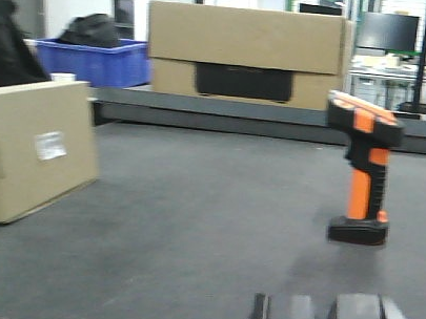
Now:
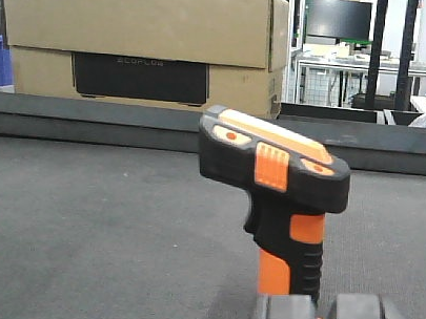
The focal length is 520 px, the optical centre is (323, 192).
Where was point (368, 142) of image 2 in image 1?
[413, 131]
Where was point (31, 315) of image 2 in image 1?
[214, 212]
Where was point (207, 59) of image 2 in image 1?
[293, 67]
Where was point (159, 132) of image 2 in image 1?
[255, 122]
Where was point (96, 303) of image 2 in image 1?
[248, 210]
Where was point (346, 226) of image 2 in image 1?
[394, 182]
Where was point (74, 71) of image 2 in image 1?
[195, 76]
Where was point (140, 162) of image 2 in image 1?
[244, 142]
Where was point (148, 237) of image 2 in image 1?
[266, 183]
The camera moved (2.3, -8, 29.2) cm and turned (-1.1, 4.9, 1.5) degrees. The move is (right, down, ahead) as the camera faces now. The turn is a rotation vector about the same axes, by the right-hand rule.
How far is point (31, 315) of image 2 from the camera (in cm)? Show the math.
Match in image 1: (214, 212)
Lens distortion: small
Corrected for the turn = (214, 212) rotated by (1.1, -4.9, -1.5) degrees = (167, 206)
Parallax in x = 167 - 31 = 136 px
Pixels from centre = 167 - 323 = -156 px
Depth = (focal length * move right - pixels from centre * move ahead) / parallax = (520 * 2.3 - (-156) * 29.2) / 136 = (1196 - (-4555.2)) / 136 = 5751.2 / 136 = 42.3 cm
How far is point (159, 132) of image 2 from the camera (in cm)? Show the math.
Match in image 1: (255, 122)
Lens distortion: small
Corrected for the turn = (255, 122) rotated by (1.1, -4.9, -1.5) degrees = (207, 113)
Parallax in x = 207 - 159 = 48 px
Pixels from centre = 207 - 323 = -116 px
Depth = (focal length * move right - pixels from centre * move ahead) / parallax = (520 * 2.3 - (-116) * 29.2) / 48 = (1196 - (-3387.2)) / 48 = 4583.2 / 48 = 95.5 cm
